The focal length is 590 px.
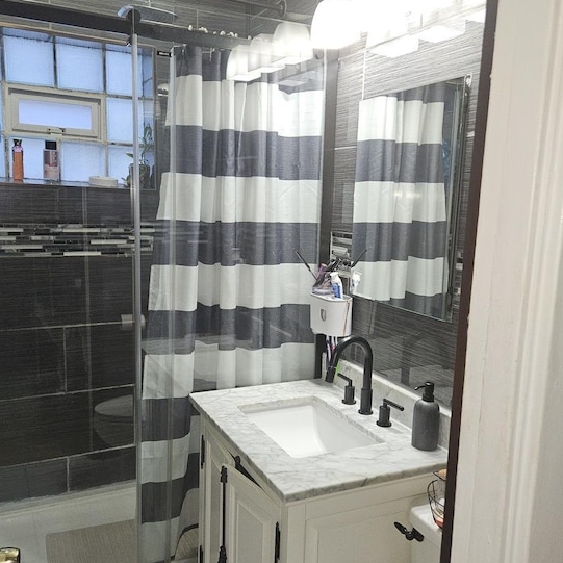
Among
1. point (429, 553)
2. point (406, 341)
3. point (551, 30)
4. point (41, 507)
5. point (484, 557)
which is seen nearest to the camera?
point (551, 30)

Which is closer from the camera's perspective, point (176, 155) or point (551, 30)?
point (551, 30)

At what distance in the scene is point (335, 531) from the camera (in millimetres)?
1499

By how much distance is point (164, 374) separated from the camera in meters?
2.15

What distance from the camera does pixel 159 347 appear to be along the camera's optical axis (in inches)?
84.1

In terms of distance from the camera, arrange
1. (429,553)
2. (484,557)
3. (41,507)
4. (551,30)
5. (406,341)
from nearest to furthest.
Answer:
(551,30) → (484,557) → (429,553) → (406,341) → (41,507)

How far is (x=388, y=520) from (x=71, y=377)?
1.82 metres

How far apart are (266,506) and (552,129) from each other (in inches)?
49.9

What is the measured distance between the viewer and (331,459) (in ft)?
5.24

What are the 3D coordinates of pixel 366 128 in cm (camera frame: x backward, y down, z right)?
(-201, -52, 29)

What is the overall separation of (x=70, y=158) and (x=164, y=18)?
99cm

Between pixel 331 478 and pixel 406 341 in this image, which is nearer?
pixel 331 478

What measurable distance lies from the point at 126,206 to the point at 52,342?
73cm

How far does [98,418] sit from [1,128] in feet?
4.62

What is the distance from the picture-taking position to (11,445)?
8.90ft

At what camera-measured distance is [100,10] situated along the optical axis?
2335 millimetres

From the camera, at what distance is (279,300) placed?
89.2 inches

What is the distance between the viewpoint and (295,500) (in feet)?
4.65

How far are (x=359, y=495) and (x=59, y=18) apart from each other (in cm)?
176

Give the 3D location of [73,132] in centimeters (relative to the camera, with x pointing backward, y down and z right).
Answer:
(-271, -68, -96)

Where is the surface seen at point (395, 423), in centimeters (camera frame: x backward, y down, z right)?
(-187, 45, 37)

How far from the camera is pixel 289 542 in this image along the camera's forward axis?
1450 mm

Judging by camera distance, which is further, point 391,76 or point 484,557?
point 391,76
